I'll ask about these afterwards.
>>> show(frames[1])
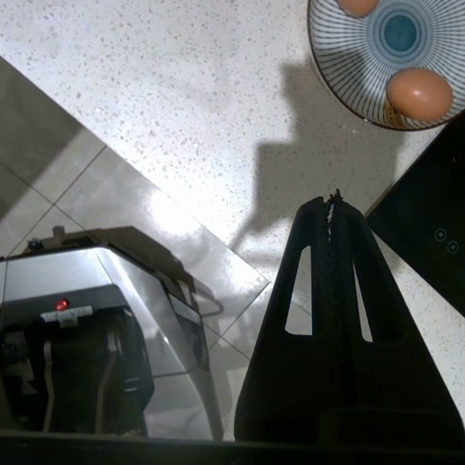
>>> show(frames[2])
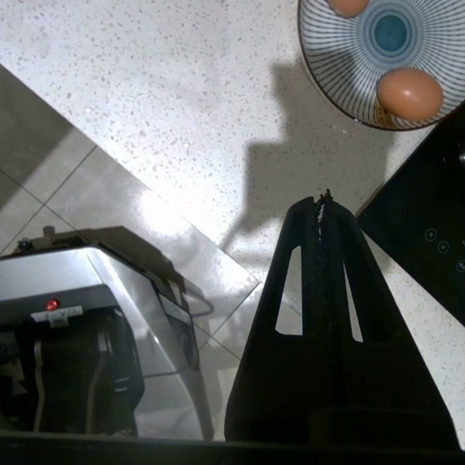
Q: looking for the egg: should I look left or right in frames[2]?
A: right
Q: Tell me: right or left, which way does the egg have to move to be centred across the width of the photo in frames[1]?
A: left
